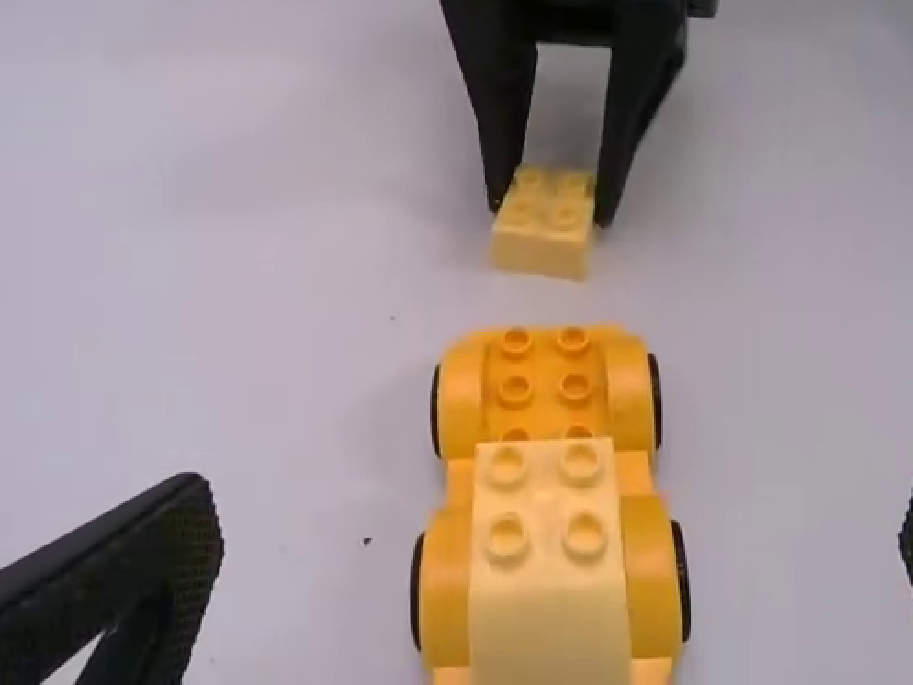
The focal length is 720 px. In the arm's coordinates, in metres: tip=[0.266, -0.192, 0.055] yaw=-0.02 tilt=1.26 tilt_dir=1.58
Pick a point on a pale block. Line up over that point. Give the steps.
Pale block: pixel (548, 564)
Where the gripper would land: (594, 661)
Gap right in the image: about -0.008 m
Gap up in the image: about 0.016 m
Image right, in the arm's axes = (cos(yaw), sin(yaw)) = (cos(-0.02), sin(-0.02)) = (1.000, -0.020)
Image up, in the arm's axes = (-sin(yaw), cos(yaw)) = (0.020, 1.000)
Move = gap right * image right + gap up * image up = -0.008 * (1.000, -0.020) + 0.016 * (0.020, 1.000) = (-0.008, 0.016) m
New position = tip + move = (0.266, -0.192) + (-0.008, 0.016) = (0.258, -0.176) m
Length of the move = sqrt((-0.008)^2 + 0.016^2) = 0.018 m
Lined up before moving (within 0.02 m)? 0.018 < 0.02, so yes
